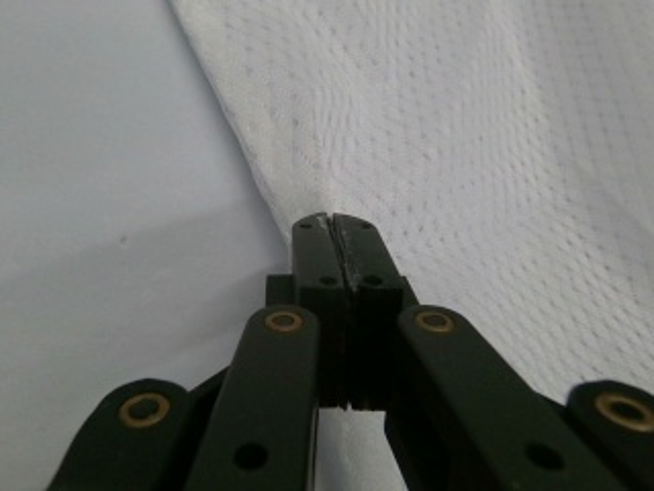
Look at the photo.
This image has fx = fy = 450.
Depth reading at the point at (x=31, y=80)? 4.1 inches
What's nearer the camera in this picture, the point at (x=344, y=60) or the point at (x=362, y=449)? the point at (x=362, y=449)
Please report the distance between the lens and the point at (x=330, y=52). 5.8 inches
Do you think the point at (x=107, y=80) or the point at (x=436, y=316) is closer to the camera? the point at (x=436, y=316)
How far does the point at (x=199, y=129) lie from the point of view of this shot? 4.8 inches
